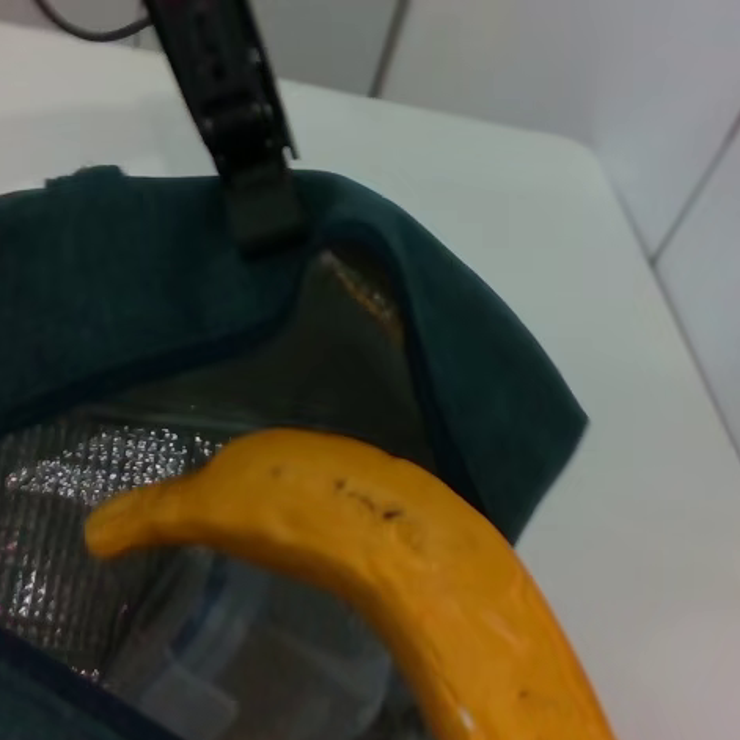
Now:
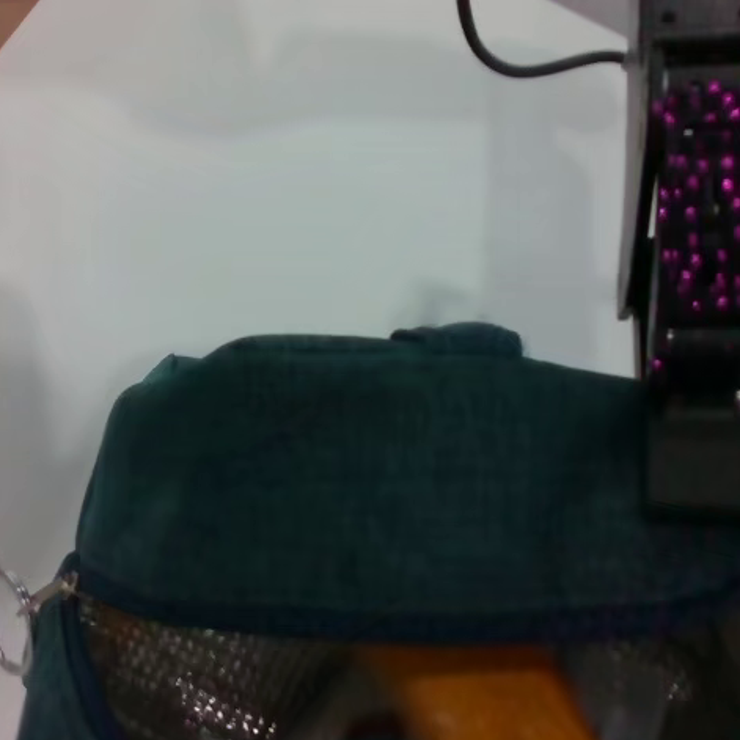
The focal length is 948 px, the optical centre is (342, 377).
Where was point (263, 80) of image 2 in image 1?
out of view
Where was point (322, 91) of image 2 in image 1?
[13, 163]
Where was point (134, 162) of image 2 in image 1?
out of view
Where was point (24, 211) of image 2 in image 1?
out of view
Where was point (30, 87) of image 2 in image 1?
out of view
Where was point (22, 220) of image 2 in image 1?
out of view
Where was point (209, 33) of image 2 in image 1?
out of view
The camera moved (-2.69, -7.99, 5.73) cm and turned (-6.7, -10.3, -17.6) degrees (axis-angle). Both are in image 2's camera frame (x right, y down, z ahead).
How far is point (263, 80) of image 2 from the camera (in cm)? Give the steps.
In image 1: out of view, so can't triangulate
Depth: about 51.9 cm
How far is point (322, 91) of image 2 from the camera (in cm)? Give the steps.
In image 1: (13, 163)
Lens distortion: small
With the camera's turn undone = (13, 163) rotated by (6.7, 10.3, 17.6) degrees = (279, -10)
Parallax in y = -10 - 91 = -101 px
Pixels from centre = -10 - 377 = -387 px
Depth = (focal length * move down - pixels from centre * move ahead) / parallax = (948 * (-7.99) - (-387) * 5.73) / (-101) = (-7574.52 - (-2217.51)) / (-101) = -5357.01 / (-101) = 53.0 cm
